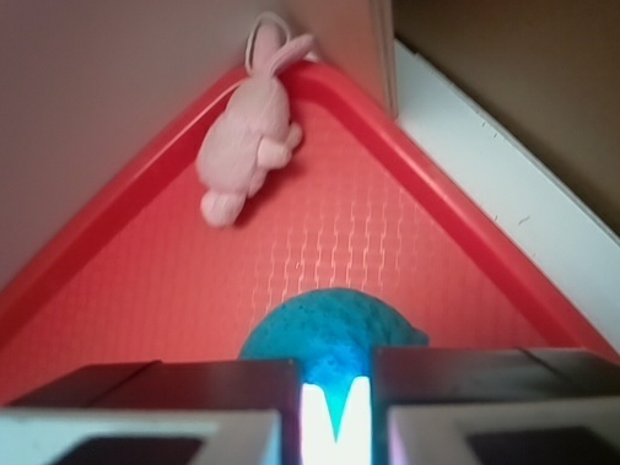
[request] Depth of point (x=63, y=123) from the viewer? Reply in plain English.
[reply] Somewhere near 196 millimetres.
[request] What is the direct line distance between point (x=63, y=123) and point (x=193, y=104)? Reply in plain English.
[reply] Around 68 millimetres, point to point.
[request] Quick one: depth of point (x=20, y=184)? Reply in plain English.
[reply] Somewhere near 205 millimetres.
[request] Checking: how far is point (x=298, y=277) from my camera right now? Reply in plain English.
[reply] The depth is 223 millimetres.
